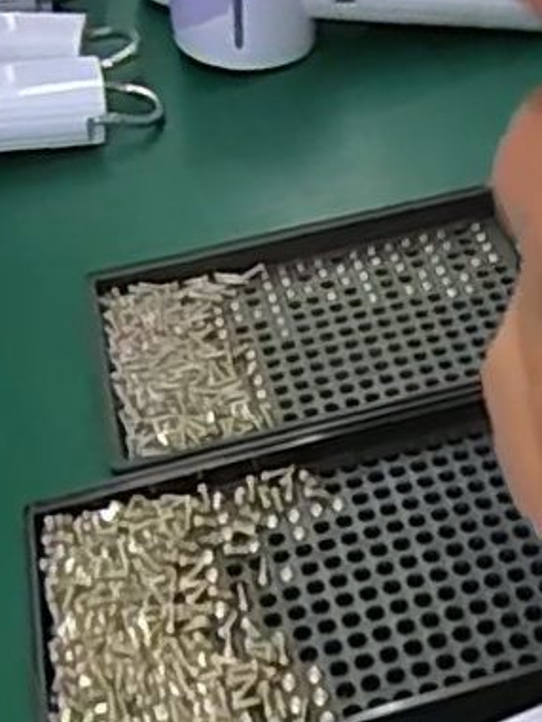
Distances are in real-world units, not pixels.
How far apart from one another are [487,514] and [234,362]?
0.316ft

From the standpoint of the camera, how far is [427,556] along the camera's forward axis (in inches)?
11.10

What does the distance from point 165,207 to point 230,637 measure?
0.248m

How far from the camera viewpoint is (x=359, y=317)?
1.167 feet

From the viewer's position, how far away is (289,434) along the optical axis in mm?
310

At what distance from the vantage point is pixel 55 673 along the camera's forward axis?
0.882 ft

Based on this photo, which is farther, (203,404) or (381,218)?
(381,218)

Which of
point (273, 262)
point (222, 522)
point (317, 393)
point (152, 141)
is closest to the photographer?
point (222, 522)

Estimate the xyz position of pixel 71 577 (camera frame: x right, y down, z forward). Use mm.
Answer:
(-50, 55, 289)

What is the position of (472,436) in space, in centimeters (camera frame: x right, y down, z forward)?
(5.6, 2.1, 30.9)

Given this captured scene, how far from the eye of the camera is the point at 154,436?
1.047 feet

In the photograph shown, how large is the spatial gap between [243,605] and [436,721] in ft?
0.198

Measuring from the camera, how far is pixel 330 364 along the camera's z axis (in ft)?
1.119

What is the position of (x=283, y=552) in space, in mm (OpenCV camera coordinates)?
(3, 50, 291)

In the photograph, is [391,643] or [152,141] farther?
[152,141]

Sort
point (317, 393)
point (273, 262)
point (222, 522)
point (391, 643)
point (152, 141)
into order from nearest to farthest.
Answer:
point (391, 643) → point (222, 522) → point (317, 393) → point (273, 262) → point (152, 141)

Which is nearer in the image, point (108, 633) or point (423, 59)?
point (108, 633)

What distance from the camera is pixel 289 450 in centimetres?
30.8

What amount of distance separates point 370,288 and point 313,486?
86 mm

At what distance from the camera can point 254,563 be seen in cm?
28.8

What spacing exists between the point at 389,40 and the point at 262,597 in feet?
0.985

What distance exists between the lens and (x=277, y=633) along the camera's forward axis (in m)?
0.271

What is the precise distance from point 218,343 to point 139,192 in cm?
14.6
